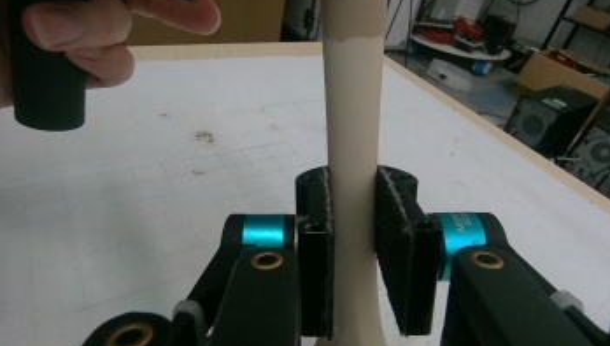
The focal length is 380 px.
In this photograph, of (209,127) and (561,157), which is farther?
(561,157)

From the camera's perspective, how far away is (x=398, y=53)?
109.16 inches

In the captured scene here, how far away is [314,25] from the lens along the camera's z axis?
86.69 inches

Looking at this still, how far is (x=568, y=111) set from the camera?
58.34 inches

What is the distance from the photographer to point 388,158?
1.275 feet

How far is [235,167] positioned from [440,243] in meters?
0.276

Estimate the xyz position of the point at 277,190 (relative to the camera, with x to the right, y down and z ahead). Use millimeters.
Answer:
(-23, 15, 321)

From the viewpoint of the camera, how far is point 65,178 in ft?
0.960

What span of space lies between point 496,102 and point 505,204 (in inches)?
92.63

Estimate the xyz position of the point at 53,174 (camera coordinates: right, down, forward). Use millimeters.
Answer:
(-192, 2, 294)

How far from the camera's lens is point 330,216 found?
0.276 feet

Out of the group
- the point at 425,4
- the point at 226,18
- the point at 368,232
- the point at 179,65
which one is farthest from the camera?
the point at 425,4

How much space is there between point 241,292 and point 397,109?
0.457 m

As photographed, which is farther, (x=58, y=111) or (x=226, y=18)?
(x=226, y=18)

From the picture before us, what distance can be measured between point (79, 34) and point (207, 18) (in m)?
0.054

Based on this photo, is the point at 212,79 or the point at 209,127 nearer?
the point at 209,127

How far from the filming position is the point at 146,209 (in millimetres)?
279

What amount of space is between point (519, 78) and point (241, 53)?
2.500 m

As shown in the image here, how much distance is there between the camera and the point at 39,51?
14.5 centimetres

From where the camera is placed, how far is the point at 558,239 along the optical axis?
328 millimetres

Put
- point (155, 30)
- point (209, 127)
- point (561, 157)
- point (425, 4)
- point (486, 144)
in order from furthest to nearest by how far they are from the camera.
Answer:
point (425, 4)
point (155, 30)
point (561, 157)
point (486, 144)
point (209, 127)

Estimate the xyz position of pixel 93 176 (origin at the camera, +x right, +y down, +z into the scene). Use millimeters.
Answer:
(-164, 3, 298)

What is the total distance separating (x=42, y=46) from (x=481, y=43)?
3.169m
